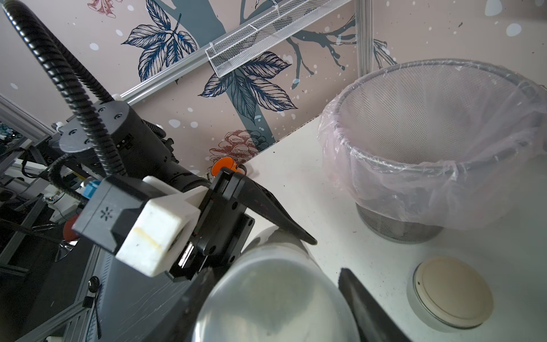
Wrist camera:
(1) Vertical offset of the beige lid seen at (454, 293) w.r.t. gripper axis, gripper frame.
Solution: Moving 17 centimetres down aligns it.
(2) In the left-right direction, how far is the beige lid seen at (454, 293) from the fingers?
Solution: 25 centimetres right to line up with the beige lid seen at (454, 293).
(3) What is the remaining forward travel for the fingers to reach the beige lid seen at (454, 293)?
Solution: Something like 10 centimetres.
